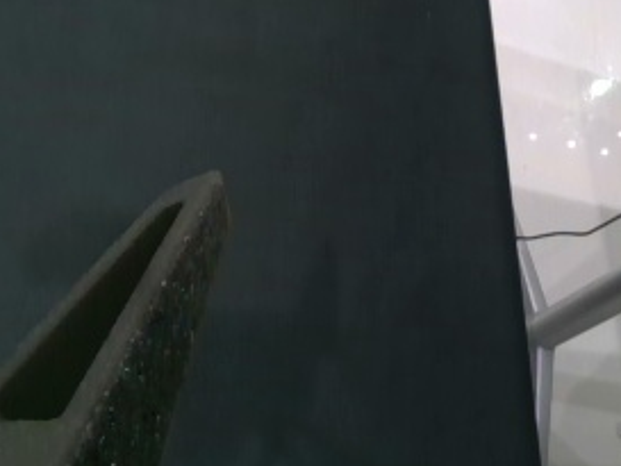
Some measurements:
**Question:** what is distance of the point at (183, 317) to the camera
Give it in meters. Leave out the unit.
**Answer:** 0.108

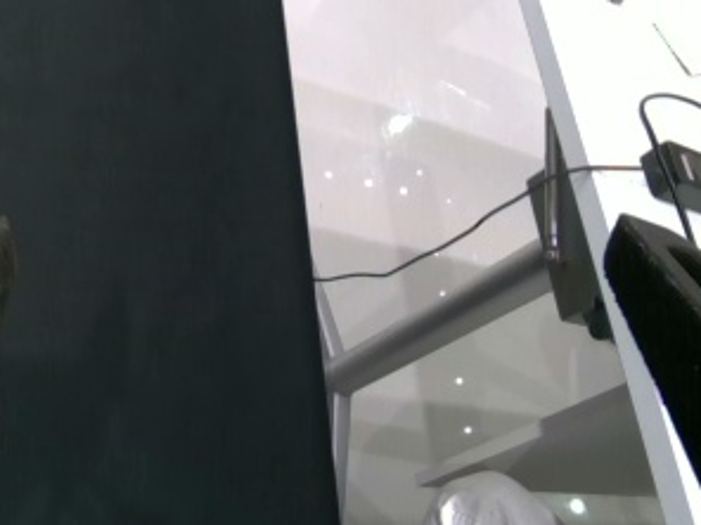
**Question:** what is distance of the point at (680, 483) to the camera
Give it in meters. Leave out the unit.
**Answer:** 0.591

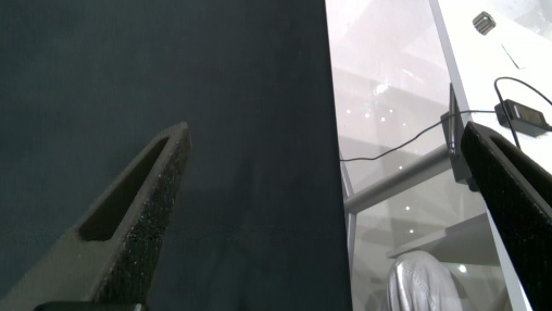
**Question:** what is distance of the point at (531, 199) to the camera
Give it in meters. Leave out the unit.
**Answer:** 0.084

